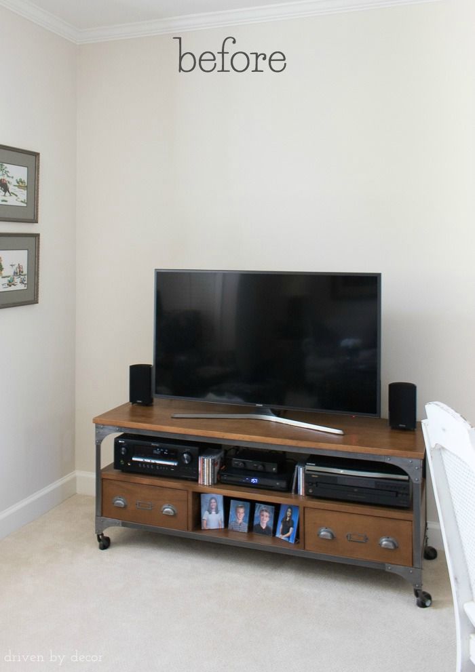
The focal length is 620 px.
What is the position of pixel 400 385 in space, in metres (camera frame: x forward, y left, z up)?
(2.77, -0.73, -0.22)

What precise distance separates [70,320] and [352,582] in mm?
2091

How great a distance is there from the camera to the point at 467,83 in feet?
9.36

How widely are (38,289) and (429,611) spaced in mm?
2422

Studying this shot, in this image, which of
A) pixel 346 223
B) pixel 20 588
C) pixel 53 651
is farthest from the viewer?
pixel 346 223

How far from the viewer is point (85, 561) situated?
286cm

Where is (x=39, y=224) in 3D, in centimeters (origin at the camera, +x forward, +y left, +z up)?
(330, 106, 60)

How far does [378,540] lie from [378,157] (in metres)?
1.79

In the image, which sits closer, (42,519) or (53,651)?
(53,651)

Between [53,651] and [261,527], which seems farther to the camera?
[261,527]

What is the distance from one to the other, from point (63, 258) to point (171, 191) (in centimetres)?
73

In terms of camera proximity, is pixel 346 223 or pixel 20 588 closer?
pixel 20 588

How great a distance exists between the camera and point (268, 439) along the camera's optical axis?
106 inches

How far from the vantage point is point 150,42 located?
337 centimetres

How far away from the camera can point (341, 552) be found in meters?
2.66

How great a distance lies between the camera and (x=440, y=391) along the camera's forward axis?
3.02 metres

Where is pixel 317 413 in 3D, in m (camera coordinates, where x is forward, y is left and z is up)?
(3.05, -0.40, -0.38)

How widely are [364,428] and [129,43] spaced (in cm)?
242

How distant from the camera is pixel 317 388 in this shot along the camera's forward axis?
2828mm

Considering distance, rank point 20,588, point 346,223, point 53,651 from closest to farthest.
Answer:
point 53,651
point 20,588
point 346,223

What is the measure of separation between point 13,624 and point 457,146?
9.16ft

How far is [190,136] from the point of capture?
334cm

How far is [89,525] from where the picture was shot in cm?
326
